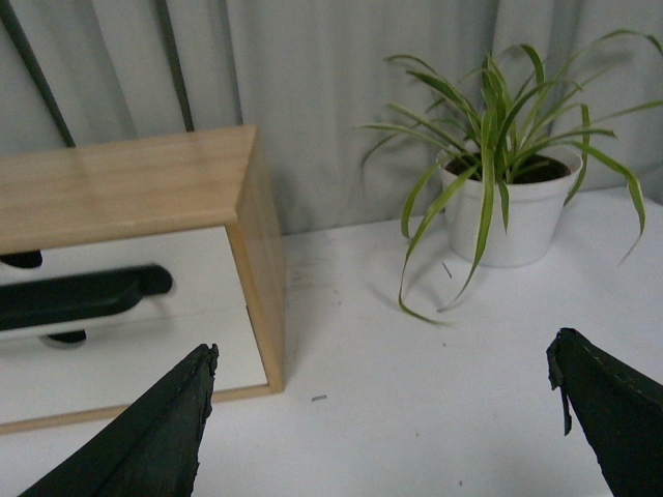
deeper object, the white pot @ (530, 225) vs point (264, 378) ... the white pot @ (530, 225)
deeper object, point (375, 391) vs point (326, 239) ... point (326, 239)
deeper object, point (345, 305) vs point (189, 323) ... point (345, 305)
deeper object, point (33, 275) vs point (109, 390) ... point (109, 390)
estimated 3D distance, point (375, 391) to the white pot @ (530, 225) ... 29.1 centimeters
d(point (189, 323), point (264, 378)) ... 9.7 centimeters
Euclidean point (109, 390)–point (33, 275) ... 13.8 centimeters
